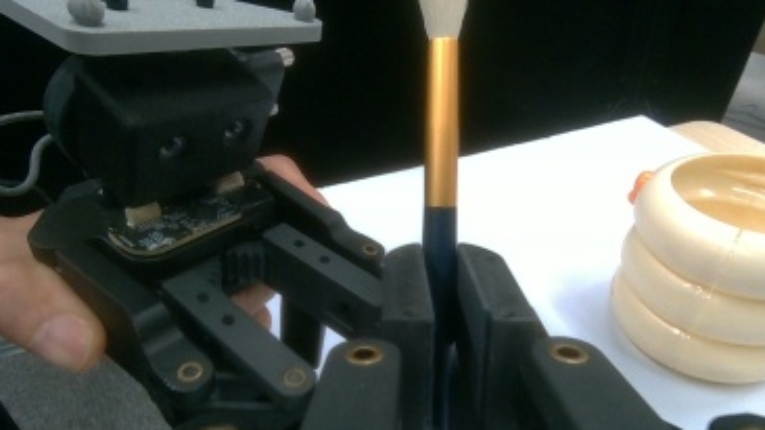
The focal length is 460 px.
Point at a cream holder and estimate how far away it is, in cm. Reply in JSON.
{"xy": [728, 278], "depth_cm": 20.4}
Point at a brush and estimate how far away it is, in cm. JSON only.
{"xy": [444, 49], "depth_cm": 8.1}
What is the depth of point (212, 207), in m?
0.14
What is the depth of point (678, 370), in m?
0.25
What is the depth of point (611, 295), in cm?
28.6
